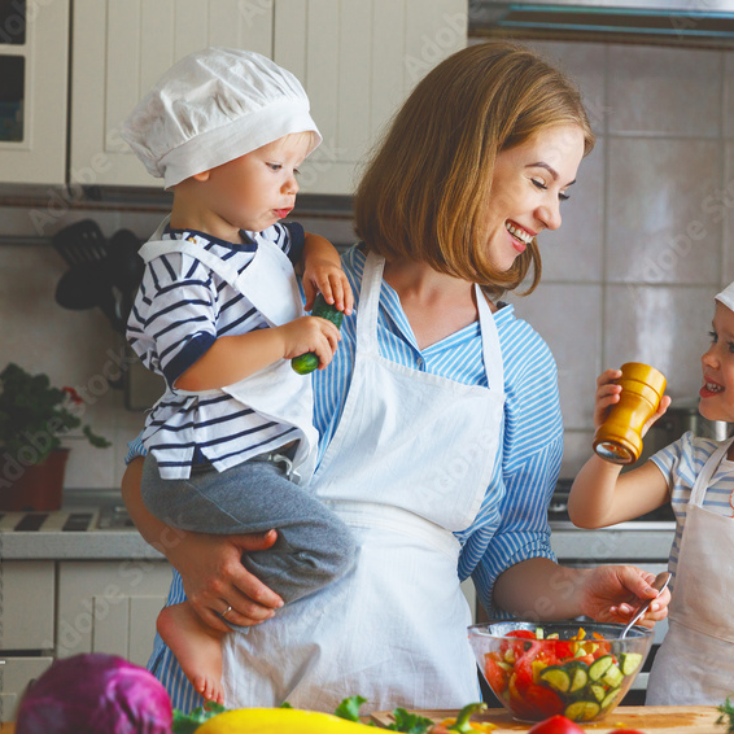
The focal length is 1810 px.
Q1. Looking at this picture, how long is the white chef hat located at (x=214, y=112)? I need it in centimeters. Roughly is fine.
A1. 22

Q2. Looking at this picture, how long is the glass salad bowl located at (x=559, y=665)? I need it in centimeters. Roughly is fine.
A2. 18

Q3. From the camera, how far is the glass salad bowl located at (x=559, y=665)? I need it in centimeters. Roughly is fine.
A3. 196

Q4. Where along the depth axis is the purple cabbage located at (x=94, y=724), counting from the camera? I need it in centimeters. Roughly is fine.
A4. 170

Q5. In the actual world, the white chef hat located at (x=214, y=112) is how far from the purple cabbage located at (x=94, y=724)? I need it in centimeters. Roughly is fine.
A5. 81

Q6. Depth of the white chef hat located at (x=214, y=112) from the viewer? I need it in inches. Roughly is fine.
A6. 85

